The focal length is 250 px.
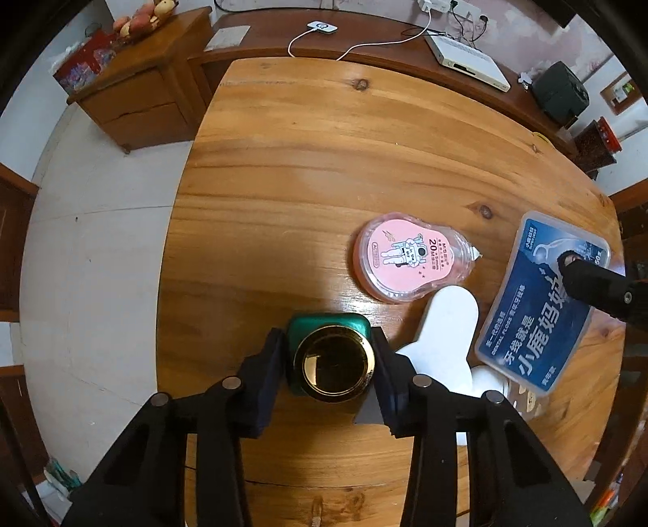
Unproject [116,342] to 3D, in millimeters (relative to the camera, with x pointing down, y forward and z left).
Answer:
(273, 678, 800)

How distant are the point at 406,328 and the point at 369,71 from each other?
0.669 feet

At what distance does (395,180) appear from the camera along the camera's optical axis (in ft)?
0.48

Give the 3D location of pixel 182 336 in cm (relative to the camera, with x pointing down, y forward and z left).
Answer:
(3.7, 12.0, 8.0)

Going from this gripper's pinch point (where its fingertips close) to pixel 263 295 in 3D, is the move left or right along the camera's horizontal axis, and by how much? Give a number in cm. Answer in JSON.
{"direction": "left", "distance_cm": 3.2}

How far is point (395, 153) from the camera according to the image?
0.488 ft

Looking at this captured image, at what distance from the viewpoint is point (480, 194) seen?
0.15 metres

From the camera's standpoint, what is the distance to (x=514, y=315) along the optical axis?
9.9 cm

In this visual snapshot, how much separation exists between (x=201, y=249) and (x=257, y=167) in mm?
59

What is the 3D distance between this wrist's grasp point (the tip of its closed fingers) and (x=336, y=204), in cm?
7.4

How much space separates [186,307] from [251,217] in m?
0.06

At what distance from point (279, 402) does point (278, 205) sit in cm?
11.0

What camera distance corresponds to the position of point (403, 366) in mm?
85

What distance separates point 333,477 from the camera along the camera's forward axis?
0.381 feet

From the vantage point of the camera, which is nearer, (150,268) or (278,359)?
(278,359)

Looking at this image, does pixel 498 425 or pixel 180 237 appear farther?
pixel 180 237

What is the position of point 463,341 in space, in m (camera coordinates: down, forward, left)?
(0.037, 0.113, -0.074)

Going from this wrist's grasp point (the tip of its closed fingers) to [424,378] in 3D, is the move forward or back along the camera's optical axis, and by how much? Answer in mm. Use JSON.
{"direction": "back", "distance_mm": 53}

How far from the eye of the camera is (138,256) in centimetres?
73.5

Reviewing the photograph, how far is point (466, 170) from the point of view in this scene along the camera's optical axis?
15.4cm

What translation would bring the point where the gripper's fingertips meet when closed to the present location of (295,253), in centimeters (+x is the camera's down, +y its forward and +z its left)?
(-4.4, 0.2, 1.5)

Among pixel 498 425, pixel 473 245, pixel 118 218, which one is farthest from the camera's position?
pixel 118 218

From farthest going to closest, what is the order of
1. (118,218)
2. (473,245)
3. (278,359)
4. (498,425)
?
(118,218) → (473,245) → (278,359) → (498,425)

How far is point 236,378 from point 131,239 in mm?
987

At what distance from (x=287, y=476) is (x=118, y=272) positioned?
988 mm

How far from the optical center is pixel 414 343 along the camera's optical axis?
0.11 m
